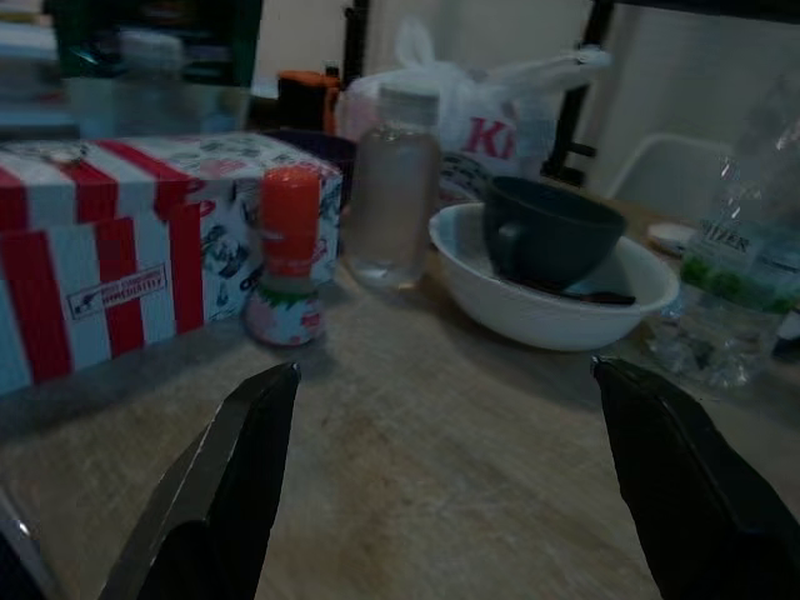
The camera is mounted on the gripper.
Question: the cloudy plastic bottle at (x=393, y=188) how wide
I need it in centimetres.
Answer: I'd estimate 6.5 cm.

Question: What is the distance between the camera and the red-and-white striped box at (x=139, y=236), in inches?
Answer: Roughly 11.0 in from the viewpoint.

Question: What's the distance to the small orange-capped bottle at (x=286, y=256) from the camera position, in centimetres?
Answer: About 30.8 cm.

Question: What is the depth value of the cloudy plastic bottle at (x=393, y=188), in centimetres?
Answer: I'd say 37.2 cm.

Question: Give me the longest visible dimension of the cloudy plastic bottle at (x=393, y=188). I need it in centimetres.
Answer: It measures roughly 14.9 cm.

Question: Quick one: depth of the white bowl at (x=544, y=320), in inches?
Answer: Roughly 13.0 in from the viewpoint.

